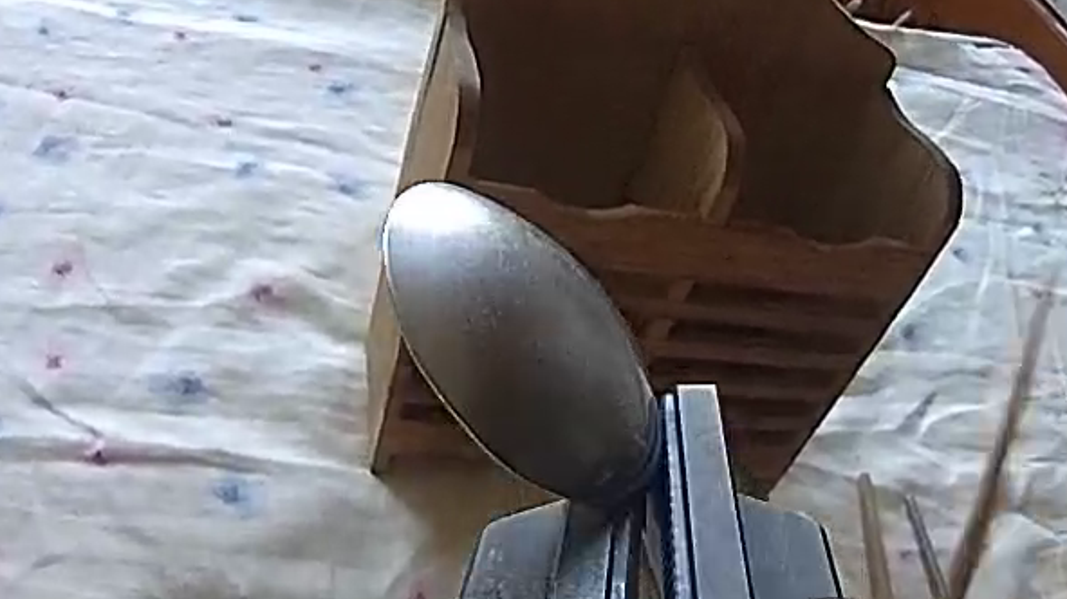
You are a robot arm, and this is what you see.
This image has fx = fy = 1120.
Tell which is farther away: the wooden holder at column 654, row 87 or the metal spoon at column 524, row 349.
The wooden holder
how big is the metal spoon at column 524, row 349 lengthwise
1.4 in
